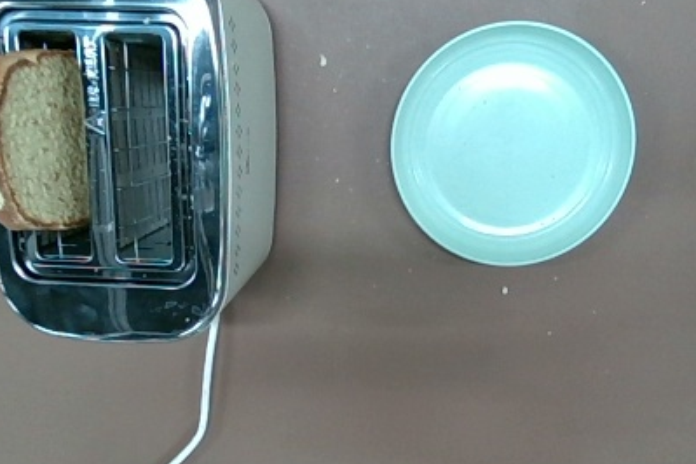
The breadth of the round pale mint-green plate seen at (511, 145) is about 20 centimetres.
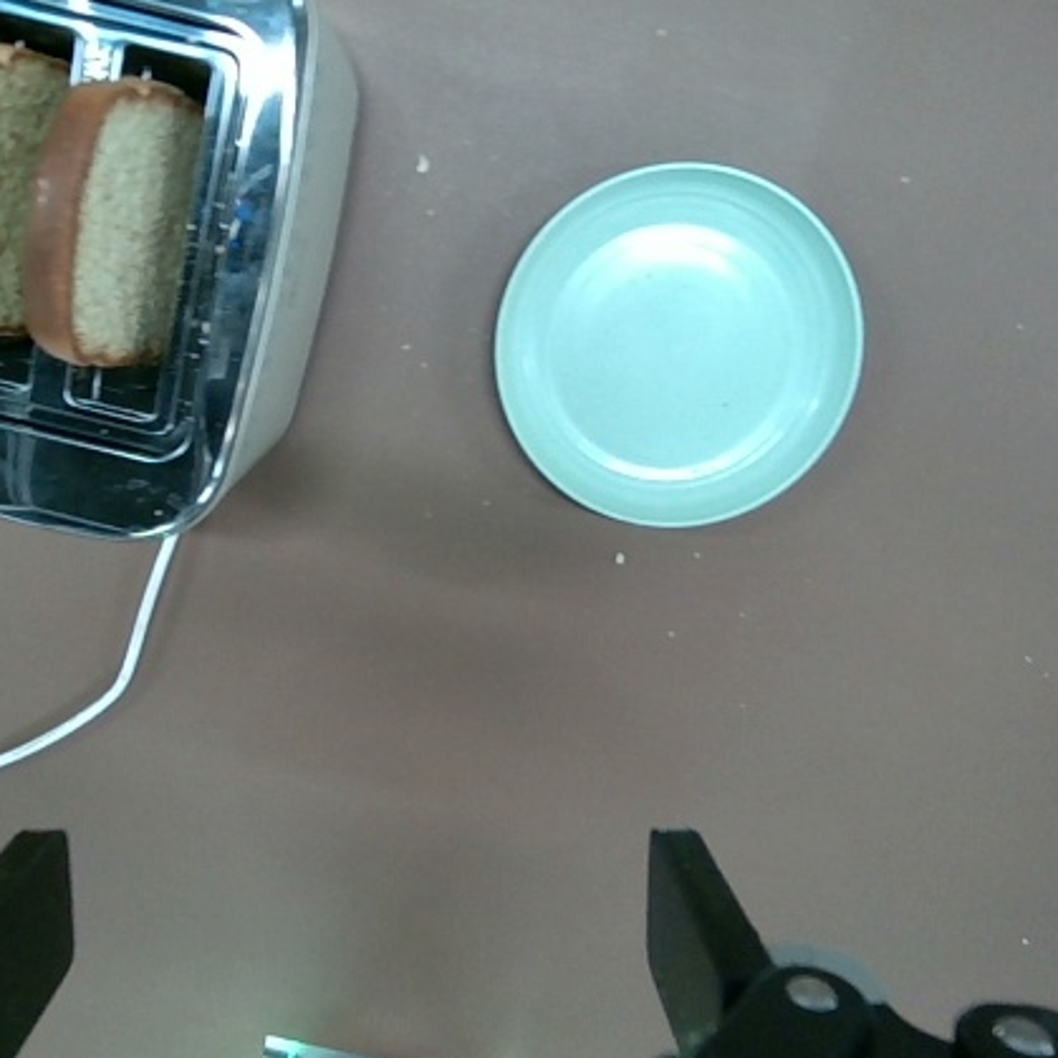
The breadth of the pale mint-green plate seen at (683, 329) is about 20 centimetres.
